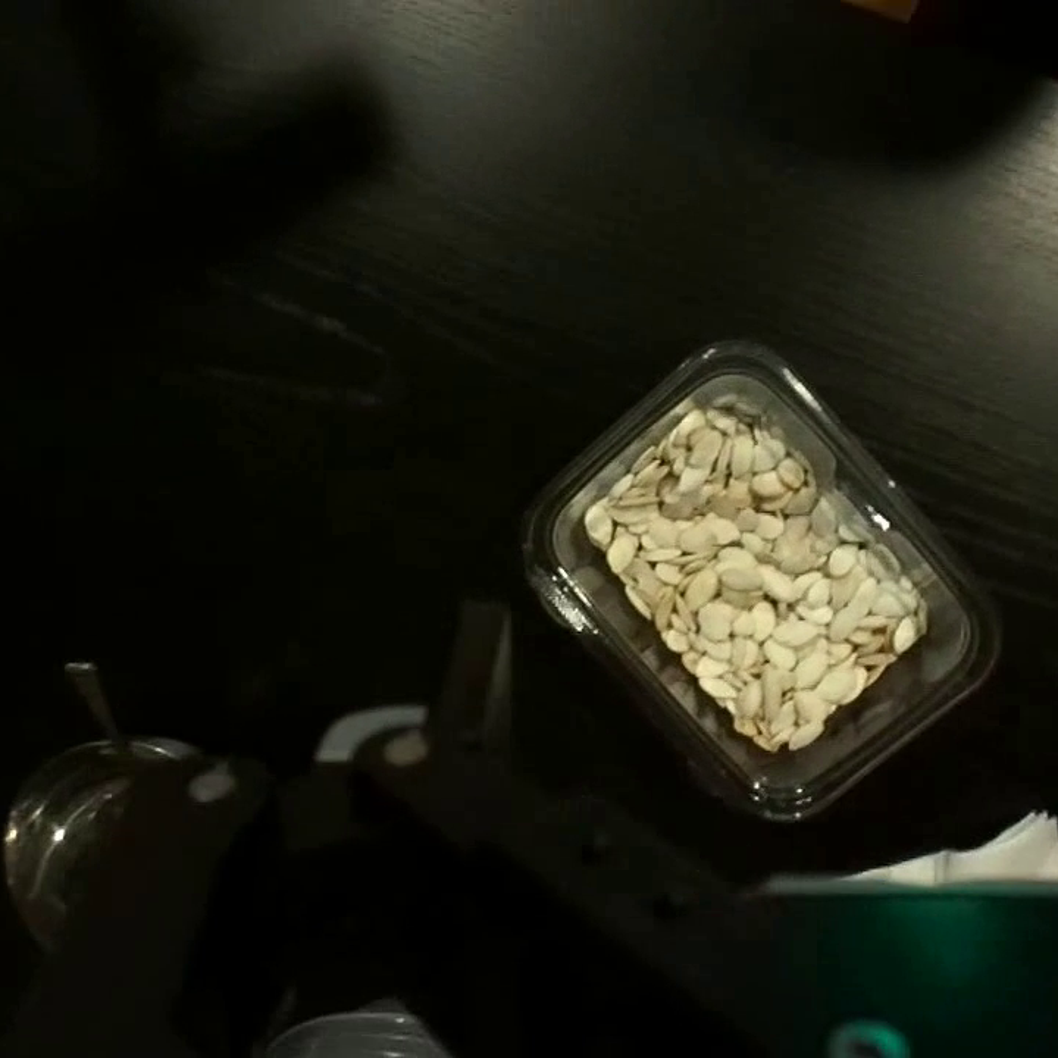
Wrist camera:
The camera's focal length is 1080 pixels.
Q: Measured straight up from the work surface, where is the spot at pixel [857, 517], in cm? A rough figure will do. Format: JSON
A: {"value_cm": 2}
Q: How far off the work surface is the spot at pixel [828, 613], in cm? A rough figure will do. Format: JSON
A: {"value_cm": 3}
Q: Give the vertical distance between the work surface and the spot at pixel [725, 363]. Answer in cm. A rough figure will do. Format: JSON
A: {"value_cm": 2}
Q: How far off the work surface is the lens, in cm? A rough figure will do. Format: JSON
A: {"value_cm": 52}
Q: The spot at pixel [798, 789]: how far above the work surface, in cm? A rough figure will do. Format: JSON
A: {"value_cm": 6}
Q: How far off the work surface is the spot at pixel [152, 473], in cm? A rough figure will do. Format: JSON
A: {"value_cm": 0}
